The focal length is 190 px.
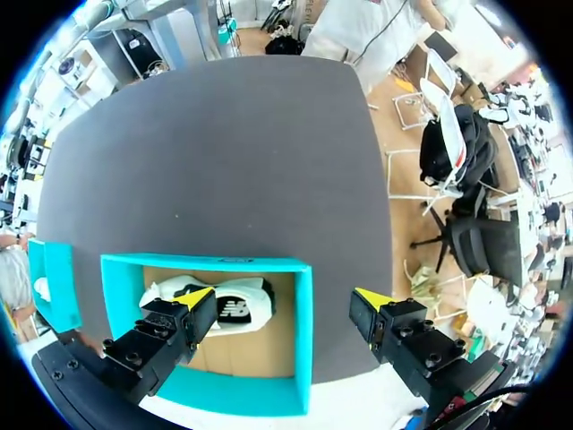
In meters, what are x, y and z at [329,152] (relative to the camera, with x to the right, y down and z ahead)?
(0.103, -0.156, 0.418)

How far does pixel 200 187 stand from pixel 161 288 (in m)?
0.231

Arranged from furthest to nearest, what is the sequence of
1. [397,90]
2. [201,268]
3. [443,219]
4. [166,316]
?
[397,90], [443,219], [201,268], [166,316]

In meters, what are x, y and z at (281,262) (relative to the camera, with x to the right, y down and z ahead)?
(-0.005, 0.066, 0.282)

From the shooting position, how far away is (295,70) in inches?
17.92

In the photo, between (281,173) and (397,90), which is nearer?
(281,173)

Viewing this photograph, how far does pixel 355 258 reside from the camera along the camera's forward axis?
1.271ft

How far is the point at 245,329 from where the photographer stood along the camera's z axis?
10.28 inches

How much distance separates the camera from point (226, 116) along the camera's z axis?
417 millimetres

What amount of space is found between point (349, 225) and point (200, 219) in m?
0.321

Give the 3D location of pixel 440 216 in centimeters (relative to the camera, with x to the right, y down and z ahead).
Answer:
(138.7, -2.7, 126.5)

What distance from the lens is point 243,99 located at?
427 mm

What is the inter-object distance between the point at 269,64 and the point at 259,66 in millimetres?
35

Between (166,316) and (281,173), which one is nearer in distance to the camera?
(166,316)

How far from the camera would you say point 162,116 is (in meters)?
0.408

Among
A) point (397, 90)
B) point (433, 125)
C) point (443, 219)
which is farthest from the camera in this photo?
point (397, 90)

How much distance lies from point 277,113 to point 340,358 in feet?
2.053

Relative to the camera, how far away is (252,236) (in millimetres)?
381

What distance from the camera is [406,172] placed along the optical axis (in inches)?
50.25

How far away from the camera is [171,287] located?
0.982ft

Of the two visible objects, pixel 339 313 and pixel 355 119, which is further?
pixel 355 119

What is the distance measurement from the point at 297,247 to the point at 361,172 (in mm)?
233

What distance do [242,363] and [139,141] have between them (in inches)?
25.27
